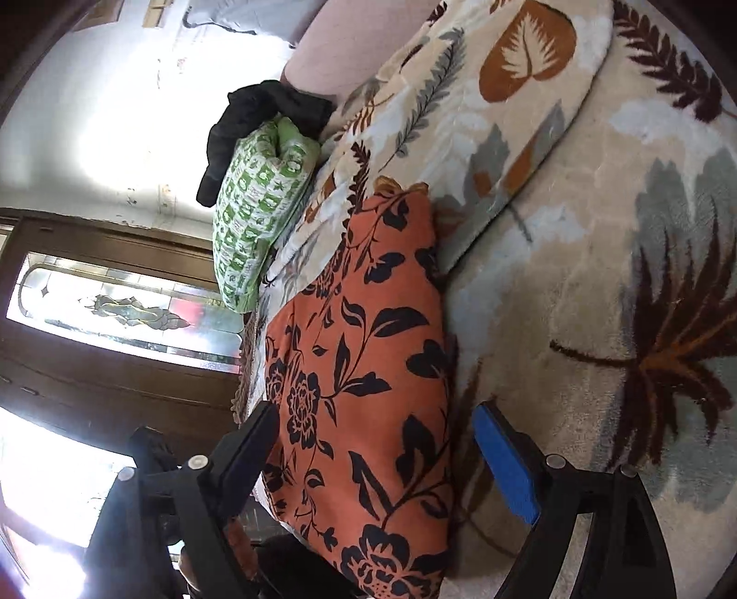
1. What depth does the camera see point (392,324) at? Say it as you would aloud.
fifteen centimetres
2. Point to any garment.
(364,369)
